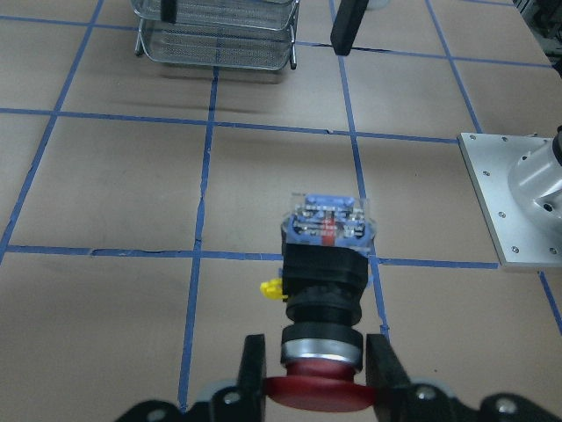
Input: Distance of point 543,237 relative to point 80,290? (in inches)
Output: Somewhere around 25.5 in.
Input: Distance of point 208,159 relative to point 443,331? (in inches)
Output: Somewhere around 16.1 in.
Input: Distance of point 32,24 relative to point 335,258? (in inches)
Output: Somewhere around 33.2 in.
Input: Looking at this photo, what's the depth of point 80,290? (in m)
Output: Around 0.489 m.
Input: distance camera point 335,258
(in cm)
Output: 15.5 cm.
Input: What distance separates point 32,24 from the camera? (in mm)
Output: Point 32,24 sits about 742 mm away.
